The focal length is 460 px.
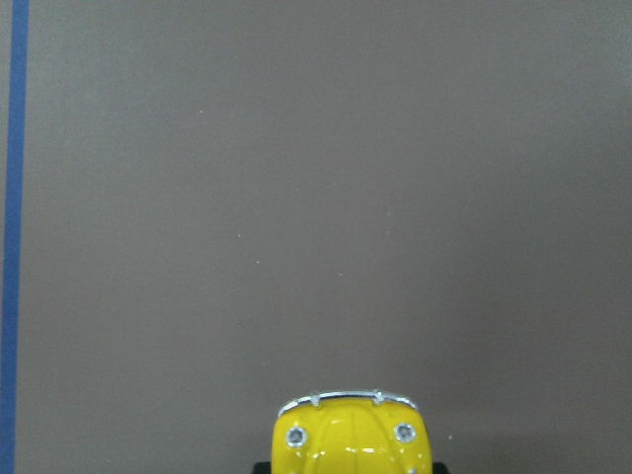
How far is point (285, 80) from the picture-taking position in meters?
0.232

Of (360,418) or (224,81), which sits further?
(224,81)

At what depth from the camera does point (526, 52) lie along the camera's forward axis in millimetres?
228

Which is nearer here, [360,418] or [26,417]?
[360,418]

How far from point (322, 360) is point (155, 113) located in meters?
0.152

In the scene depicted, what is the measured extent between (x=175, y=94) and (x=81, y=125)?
0.052 metres

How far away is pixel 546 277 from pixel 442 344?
6.0 cm

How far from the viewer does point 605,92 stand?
0.740 ft

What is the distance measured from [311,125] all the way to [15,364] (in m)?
0.195

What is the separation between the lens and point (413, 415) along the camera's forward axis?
0.463ft

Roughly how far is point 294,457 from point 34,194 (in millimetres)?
195

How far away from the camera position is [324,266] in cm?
22.9

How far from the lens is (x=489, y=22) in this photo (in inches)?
9.01

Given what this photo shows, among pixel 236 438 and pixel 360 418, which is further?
pixel 236 438

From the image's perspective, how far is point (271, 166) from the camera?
231mm

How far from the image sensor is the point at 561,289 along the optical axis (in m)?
0.224

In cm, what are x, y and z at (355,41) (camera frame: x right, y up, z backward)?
(2.0, 10.0, -23.2)

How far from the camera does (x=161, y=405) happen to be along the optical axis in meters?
0.232

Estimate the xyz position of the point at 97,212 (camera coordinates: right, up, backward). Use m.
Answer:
(-0.112, 0.013, -0.235)

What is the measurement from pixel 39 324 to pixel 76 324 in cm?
1.9

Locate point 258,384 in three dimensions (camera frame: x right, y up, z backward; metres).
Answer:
(-0.029, -0.073, -0.230)
